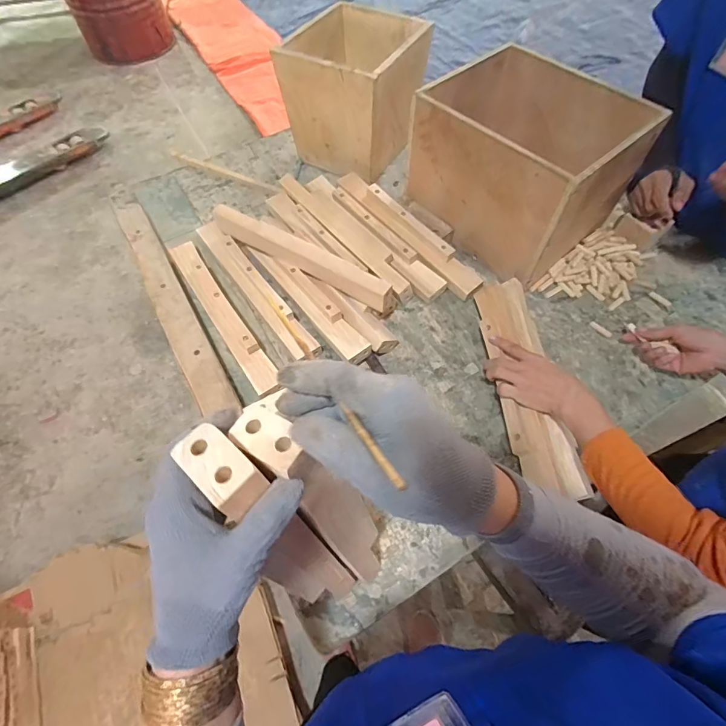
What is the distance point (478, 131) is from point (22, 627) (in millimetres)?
1575

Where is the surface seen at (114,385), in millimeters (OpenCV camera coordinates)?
(-971, 88, 1595)

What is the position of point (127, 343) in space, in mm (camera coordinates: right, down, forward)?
(-959, -78, 1668)

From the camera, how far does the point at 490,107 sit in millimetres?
866

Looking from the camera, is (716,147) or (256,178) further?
(256,178)

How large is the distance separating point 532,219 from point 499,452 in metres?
0.374

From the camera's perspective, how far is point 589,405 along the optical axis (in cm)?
52.7

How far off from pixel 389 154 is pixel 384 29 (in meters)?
0.260

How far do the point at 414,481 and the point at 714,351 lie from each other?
62.6 cm

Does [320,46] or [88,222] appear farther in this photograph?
[88,222]

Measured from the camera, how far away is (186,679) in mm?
231

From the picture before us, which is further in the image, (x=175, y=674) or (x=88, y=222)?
(x=88, y=222)

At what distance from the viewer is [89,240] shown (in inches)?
79.32

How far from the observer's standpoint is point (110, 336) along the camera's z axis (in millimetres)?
1702

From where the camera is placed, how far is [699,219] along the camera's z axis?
2.555ft

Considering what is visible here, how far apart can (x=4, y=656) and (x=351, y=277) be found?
48.96 inches

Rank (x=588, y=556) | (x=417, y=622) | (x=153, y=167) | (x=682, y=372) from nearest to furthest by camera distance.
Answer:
1. (x=588, y=556)
2. (x=682, y=372)
3. (x=417, y=622)
4. (x=153, y=167)

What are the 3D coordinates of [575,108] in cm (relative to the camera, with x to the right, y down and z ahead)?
(38.0, -45.4, 73.0)

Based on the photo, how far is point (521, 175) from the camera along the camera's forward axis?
0.613 metres

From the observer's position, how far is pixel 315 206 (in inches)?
32.28

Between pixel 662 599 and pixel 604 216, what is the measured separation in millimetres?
757

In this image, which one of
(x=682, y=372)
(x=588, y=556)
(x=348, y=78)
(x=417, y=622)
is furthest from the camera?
(x=417, y=622)

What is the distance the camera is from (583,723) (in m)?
0.193
